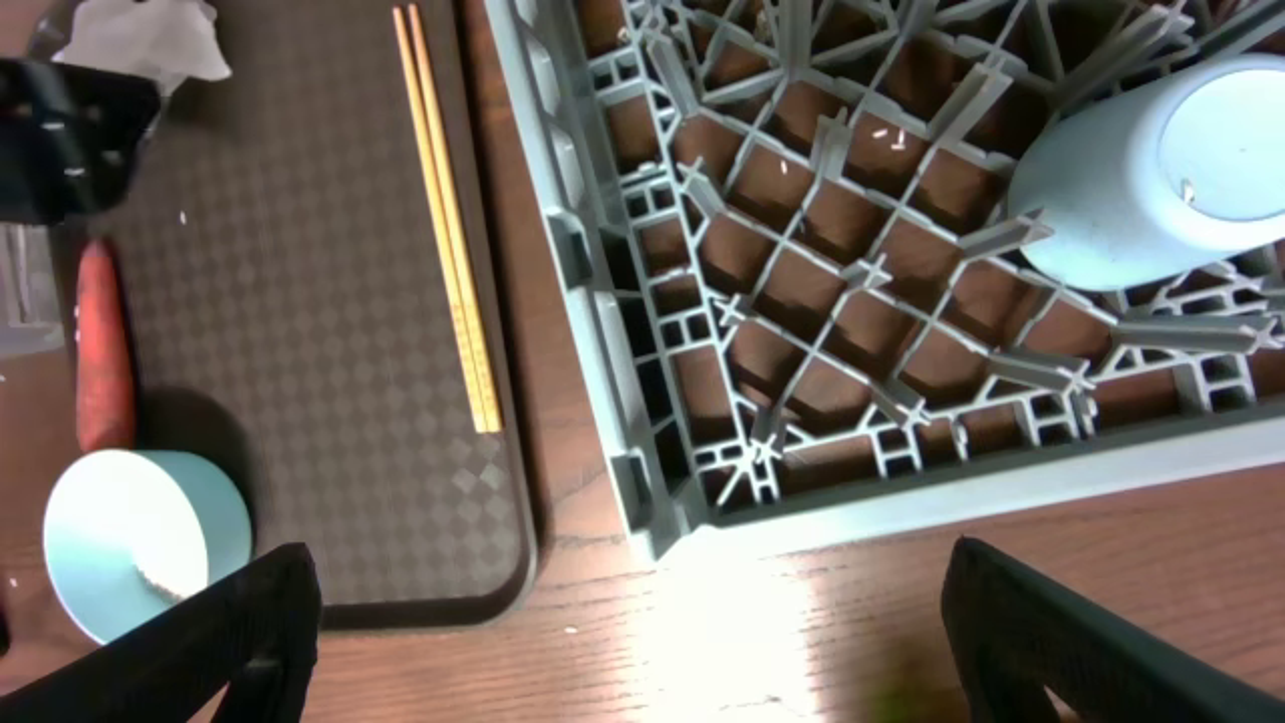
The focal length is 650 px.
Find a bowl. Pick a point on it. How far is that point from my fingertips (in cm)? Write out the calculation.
Where the fingertips would meet: pixel (634, 597), depth ≈ 9.5 cm
Bowl: pixel (145, 513), depth ≈ 40.3 cm
Ahead = object depth − fingertip depth = 40.3 − 9.5 = 30.8 cm
Right of the fingertips ≈ -30.6 cm
Down from the fingertips ≈ 6.2 cm
Distance = √(ahead² + right² + down²) = √(30.8² + (-30.6)² + 6.2²) = 43.9 cm
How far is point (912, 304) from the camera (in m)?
0.307
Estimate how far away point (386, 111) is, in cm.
36.5
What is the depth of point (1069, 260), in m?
0.246
